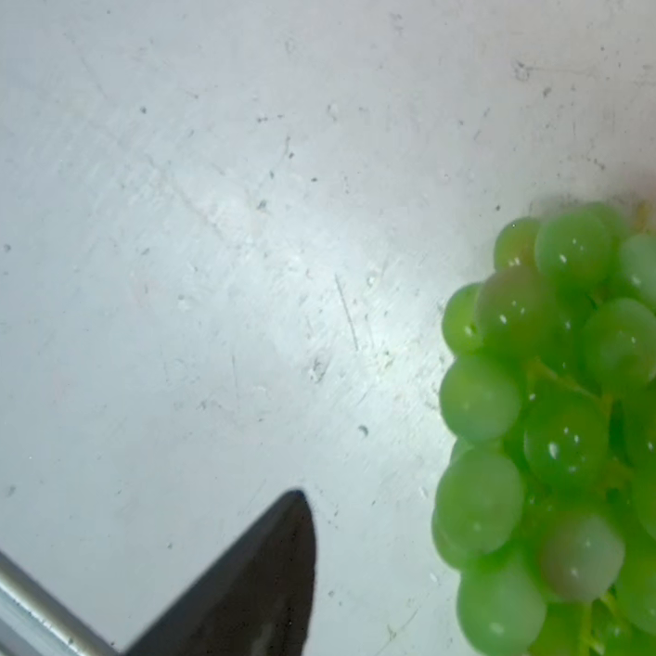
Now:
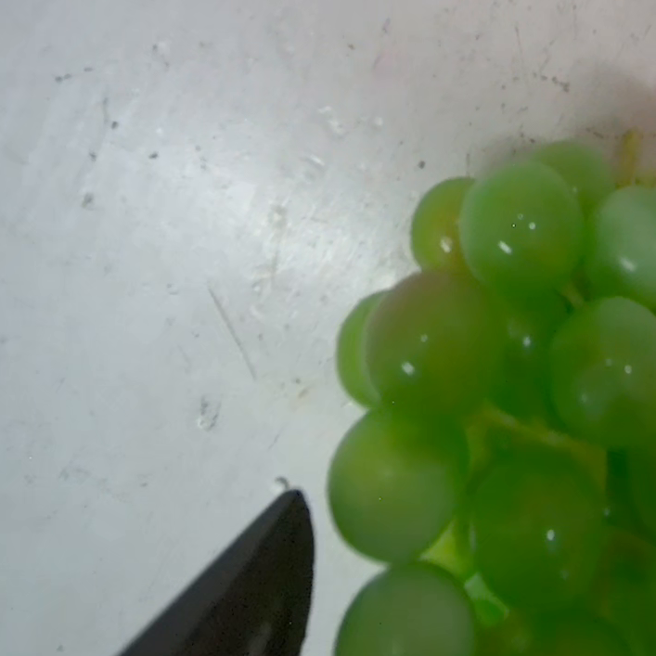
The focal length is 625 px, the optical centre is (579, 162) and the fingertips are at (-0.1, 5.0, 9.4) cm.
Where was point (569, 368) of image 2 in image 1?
[594, 340]
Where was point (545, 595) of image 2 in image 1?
[566, 480]
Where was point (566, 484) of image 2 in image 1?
[585, 413]
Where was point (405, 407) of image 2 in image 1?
[492, 350]
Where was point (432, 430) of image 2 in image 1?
[506, 368]
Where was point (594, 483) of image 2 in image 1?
[602, 417]
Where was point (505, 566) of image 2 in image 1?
[544, 460]
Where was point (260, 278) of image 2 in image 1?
[373, 274]
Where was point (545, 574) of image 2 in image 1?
[567, 467]
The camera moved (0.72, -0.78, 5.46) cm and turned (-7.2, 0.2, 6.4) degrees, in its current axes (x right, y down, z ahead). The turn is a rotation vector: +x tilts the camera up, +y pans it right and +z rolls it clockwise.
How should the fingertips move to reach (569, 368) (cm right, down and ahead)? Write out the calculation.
Match in image 1: (594, 340)
Lens distortion: small
With the camera's turn undone = (594, 340) rotated by (7.2, -0.2, -6.4) degrees = (606, 255)
Parallax in y = 255 - 368 = -113 px
Pixels from centre = 255 - 162 = 93 px
Depth = (focal length × move down - pixels from centre × move ahead) / parallax = (625 × (-0.78) - 93 × 5.46) / (-113) = (-487.5 - 507.78) / (-113) = -995.28 / (-113) = 8.8 cm
Right of the camera ≈ -0.1 cm
Down from the camera ≈ 2.7 cm
From the fingertips = (right, down, depth) - fingertips = (-0.1, 2.7, 8.8) - (-0.1, 5.0, 9.4) = (0.0, -2.3, -0.6) cm
Between the fingers? no
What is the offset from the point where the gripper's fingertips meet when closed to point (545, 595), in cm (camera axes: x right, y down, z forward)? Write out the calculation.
Match in image 1: (566, 480)
Lens distortion: small
With the camera's turn undone = (566, 480) rotated by (7.2, -0.2, -6.4) degrees = (594, 386)
Parallax in y = 386 - 595 = -209 px
Pixels from centre = 386 - 162 = 224 px
Depth = (focal length × move down - pixels from centre × move ahead) / parallax = (625 × (-0.78) - 224 × 5.46) / (-209) = (-487.5 - 1223.04) / (-209) = -1710.54 / (-209) = 8.2 cm
Right of the camera ≈ -0.4 cm
Down from the camera ≈ 5.3 cm
From the fingertips = (right, down, depth) - fingertips = (-0.4, 5.3, 8.2) - (-0.1, 5.0, 9.4) = (-0.3, 0.3, -1.2) cm
Between the fingers? yes
